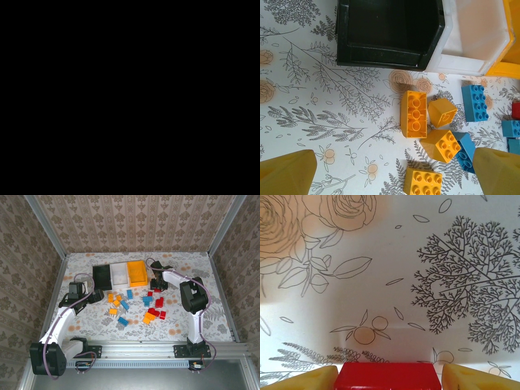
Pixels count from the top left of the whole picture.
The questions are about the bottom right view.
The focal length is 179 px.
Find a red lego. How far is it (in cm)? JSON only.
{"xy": [388, 387], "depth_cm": 8.0}
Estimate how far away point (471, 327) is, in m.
0.096
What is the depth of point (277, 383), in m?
0.071
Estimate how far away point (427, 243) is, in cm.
8.6
